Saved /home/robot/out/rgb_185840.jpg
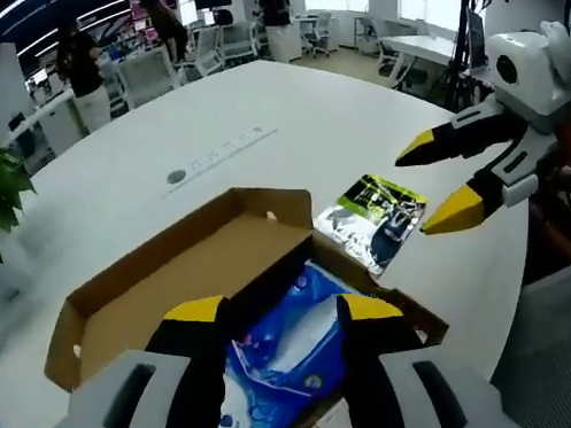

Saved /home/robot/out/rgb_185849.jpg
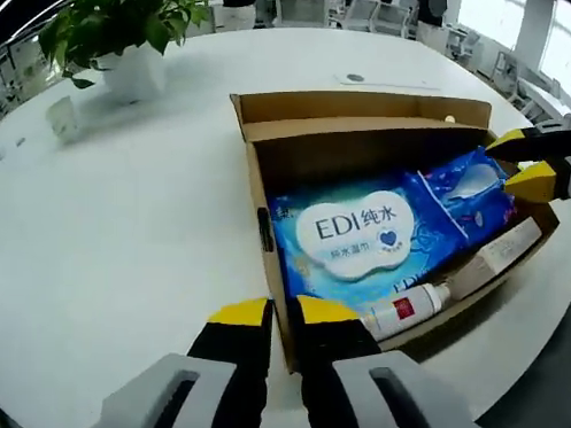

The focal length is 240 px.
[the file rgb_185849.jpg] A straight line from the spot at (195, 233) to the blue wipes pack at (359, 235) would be 15.3 cm long.
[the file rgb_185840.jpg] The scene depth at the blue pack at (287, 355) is 17.4 cm.
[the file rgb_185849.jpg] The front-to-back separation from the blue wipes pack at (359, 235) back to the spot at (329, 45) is 42.2 cm.
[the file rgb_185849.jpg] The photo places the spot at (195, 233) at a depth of 22.9 cm.
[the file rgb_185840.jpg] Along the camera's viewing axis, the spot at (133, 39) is 345.4 cm out.
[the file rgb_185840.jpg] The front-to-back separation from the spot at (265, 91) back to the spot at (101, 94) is 73.2 cm.
